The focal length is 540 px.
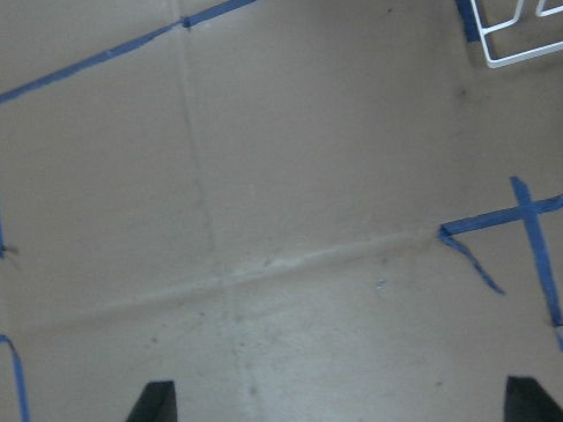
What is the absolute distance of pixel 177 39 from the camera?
501 mm

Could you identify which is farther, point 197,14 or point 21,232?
point 21,232

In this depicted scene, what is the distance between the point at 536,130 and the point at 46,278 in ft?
1.51

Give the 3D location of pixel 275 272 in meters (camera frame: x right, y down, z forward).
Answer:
(-0.005, 0.051, 0.454)

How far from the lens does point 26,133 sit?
21.86 inches

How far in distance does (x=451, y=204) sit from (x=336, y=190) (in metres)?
0.09

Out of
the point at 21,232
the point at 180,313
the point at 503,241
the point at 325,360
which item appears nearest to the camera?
the point at 503,241

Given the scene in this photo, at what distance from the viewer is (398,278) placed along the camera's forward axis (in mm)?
419

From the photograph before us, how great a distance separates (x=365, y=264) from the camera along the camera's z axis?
0.43 m

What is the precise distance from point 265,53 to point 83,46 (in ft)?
0.65

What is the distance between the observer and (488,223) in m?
0.40

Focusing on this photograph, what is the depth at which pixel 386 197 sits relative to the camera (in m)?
0.43

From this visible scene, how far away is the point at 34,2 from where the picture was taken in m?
0.56

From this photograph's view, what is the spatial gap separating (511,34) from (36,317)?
1.630ft

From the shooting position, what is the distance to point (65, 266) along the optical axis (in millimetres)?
527

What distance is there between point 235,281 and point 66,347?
18.8 centimetres

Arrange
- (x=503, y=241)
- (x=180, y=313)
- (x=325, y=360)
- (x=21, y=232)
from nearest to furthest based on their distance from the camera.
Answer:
1. (x=503, y=241)
2. (x=325, y=360)
3. (x=180, y=313)
4. (x=21, y=232)

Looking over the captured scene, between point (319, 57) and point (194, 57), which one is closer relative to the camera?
point (319, 57)

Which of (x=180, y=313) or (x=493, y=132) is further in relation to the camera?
(x=180, y=313)

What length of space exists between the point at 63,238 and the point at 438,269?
355 millimetres

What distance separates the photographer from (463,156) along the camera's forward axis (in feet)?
1.34

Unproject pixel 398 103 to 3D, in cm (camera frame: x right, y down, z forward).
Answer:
(9.4, -8.6, 42.7)

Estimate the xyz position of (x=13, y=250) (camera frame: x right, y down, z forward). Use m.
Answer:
(-0.270, 0.040, 0.551)
